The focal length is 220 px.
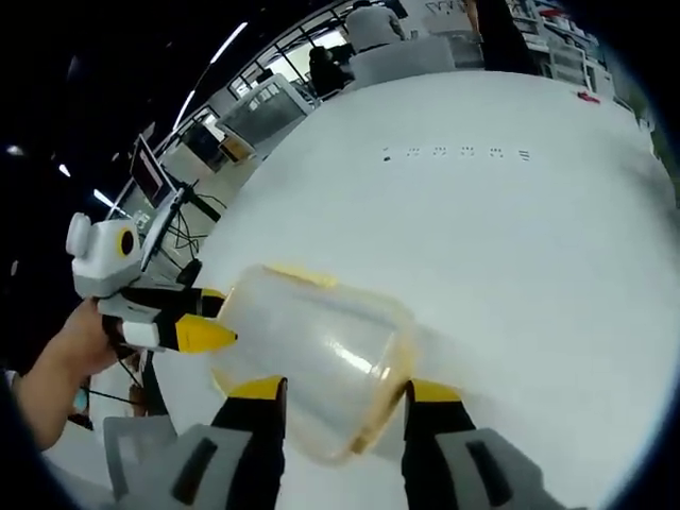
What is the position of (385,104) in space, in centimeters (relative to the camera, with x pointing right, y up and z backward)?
(11.5, 44.9, -46.9)

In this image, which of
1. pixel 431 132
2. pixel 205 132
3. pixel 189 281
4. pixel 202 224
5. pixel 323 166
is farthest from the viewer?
pixel 205 132

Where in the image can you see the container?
[313, 356]

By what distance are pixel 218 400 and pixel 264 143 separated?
127.8 centimetres

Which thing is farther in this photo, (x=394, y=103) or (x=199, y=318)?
(x=394, y=103)

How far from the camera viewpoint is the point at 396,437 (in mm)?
137

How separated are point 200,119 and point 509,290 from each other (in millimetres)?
6644

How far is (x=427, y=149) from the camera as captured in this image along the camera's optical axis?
0.287 meters

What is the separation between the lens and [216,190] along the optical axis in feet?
11.513

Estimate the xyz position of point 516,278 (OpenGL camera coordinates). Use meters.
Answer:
(0.150, -0.006, -0.149)

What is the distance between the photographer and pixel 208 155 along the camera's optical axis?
405.6 cm

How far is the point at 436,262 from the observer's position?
0.650 feet

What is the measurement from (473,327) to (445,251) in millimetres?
79

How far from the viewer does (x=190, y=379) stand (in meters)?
0.295

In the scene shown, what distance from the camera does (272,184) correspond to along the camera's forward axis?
497 millimetres

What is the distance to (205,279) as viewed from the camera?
0.432 m

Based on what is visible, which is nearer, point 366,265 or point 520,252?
point 520,252

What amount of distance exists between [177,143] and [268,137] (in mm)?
4698
